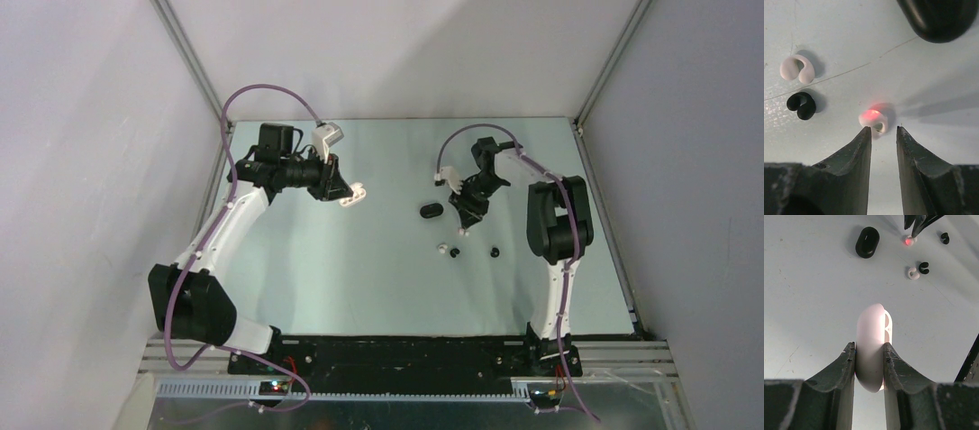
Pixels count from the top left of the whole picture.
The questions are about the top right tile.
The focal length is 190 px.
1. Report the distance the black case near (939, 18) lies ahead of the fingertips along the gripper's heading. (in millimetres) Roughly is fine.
approx. 20 millimetres
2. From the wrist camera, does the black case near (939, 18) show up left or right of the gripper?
right
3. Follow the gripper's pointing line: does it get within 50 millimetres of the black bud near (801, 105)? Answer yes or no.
no
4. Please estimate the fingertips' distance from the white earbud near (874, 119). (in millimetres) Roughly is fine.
approx. 14 millimetres
